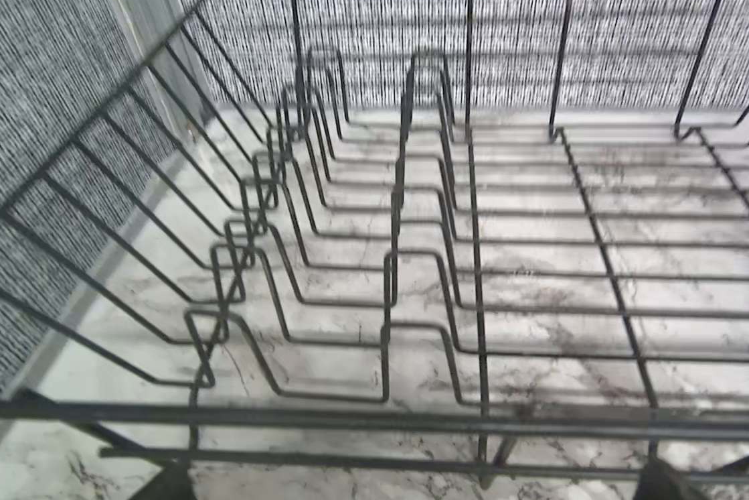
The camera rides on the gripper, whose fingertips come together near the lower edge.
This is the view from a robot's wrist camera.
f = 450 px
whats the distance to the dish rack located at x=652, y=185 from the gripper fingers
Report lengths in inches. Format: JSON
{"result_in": 13.2}

